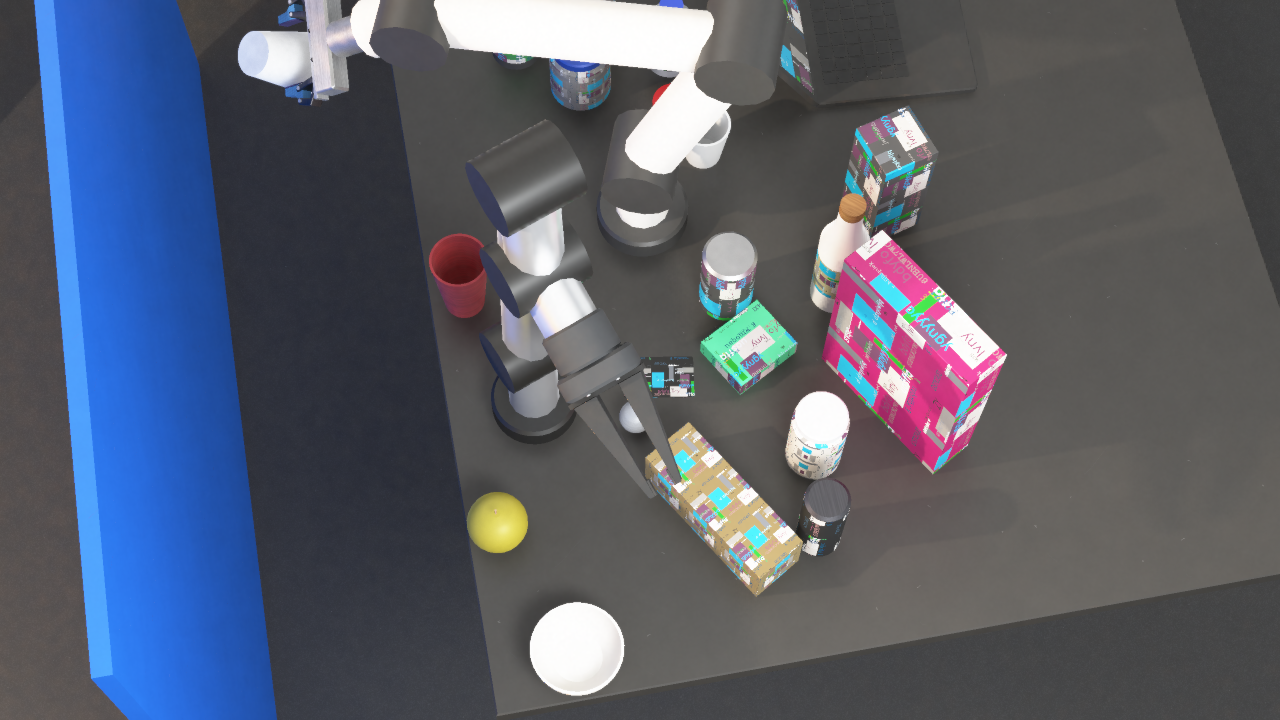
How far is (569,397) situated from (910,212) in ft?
2.244

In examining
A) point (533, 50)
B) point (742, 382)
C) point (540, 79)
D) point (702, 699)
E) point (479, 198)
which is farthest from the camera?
point (702, 699)

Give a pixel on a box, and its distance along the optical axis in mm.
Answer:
(725, 511), 2370 mm

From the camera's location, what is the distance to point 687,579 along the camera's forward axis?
2.413 metres

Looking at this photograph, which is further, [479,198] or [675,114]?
[675,114]

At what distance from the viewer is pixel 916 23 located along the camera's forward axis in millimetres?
2707

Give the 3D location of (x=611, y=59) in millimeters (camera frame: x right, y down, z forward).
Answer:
(-31, -323, 2210)

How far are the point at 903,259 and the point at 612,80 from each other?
58.1 cm

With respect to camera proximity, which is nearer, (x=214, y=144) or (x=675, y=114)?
(x=675, y=114)

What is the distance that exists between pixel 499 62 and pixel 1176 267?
2.972 feet

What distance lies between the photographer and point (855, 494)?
245.7cm

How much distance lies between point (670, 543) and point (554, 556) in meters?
0.138

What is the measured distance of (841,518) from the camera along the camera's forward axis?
2308 mm

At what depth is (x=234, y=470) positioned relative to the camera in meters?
3.075

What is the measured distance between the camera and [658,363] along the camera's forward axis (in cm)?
252.1

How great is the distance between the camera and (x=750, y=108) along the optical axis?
2667 millimetres

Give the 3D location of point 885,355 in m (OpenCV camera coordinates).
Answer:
(0.281, -0.005, 2.353)

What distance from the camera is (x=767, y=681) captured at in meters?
3.114
